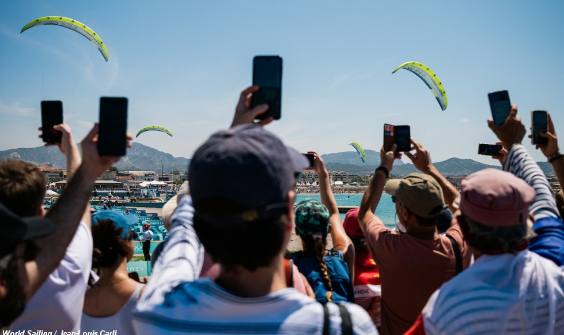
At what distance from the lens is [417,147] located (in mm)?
3135

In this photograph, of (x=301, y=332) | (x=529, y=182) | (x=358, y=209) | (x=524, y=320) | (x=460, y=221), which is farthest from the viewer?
(x=358, y=209)

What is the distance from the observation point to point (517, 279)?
54.5 inches

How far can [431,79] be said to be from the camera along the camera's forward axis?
1734cm

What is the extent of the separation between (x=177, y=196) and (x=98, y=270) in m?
1.09

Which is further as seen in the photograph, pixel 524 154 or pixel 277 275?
pixel 524 154

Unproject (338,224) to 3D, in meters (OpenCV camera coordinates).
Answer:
(0.40, 0.40, 2.46)

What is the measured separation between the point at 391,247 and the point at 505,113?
3.81ft

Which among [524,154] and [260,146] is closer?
[260,146]

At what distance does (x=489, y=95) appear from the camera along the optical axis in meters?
2.36

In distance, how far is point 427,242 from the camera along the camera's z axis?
226cm

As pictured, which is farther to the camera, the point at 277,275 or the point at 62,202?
the point at 62,202

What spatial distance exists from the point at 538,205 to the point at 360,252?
4.98 feet

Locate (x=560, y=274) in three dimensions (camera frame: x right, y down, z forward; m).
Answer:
(1.18, 0.45, 1.48)

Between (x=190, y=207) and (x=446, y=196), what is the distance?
216 cm

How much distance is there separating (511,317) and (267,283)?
100cm

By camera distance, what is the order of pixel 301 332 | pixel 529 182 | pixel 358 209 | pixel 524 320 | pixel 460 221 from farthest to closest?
1. pixel 358 209
2. pixel 529 182
3. pixel 460 221
4. pixel 524 320
5. pixel 301 332

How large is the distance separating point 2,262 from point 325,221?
156 centimetres

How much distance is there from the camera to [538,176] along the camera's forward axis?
191cm

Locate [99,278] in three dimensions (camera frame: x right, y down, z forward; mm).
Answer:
(-1214, 735, 2295)

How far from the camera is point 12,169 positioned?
1.52m

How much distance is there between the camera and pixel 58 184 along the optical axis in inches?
2519

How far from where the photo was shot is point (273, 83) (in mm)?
1820
